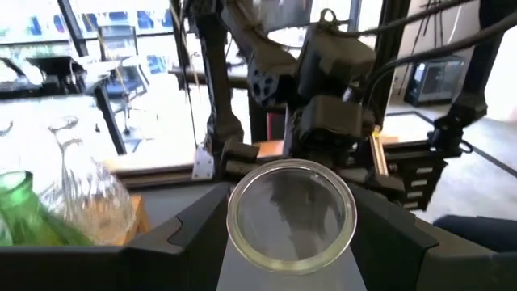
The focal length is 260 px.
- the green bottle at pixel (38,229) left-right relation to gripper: left
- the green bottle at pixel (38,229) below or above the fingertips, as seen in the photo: below
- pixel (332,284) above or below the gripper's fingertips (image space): below
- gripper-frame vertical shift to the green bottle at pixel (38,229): down 0.083 m
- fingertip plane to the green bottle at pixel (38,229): 0.083 m
